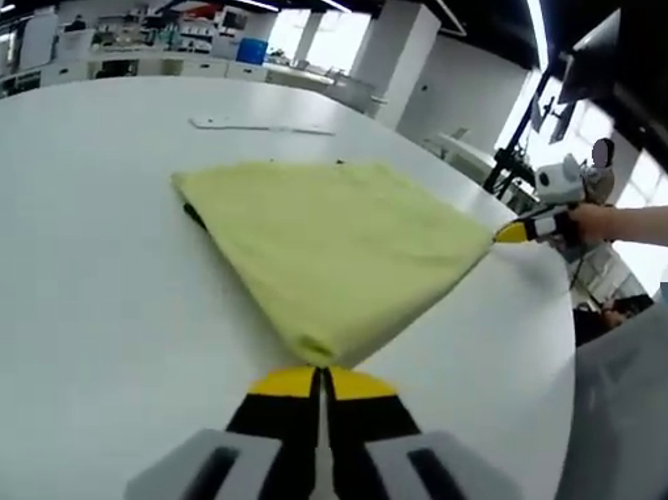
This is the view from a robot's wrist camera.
> Of the surface at (x=424, y=54) and the surface at (x=288, y=247), which one is farther from the camera? Format: JSON
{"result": "surface at (x=424, y=54)"}
> Length of the straight line joining the surface at (x=419, y=362) and the surface at (x=404, y=213) (centimeters)? Format: JSON
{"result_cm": 19.9}
> From the camera, how far is the surface at (x=404, y=213) (centimeters)? Format: JSON
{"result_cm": 32.3}
> dist the surface at (x=454, y=319) to the surface at (x=421, y=134) (centimeters)? Format: JSON
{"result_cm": 531.1}
> Does the surface at (x=419, y=362) or the surface at (x=421, y=134) sit farther from the camera? Format: JSON
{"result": "surface at (x=421, y=134)"}
> Depth estimate for the surface at (x=454, y=319), please. (in centimeters) Format: JSON
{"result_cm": 21.1}
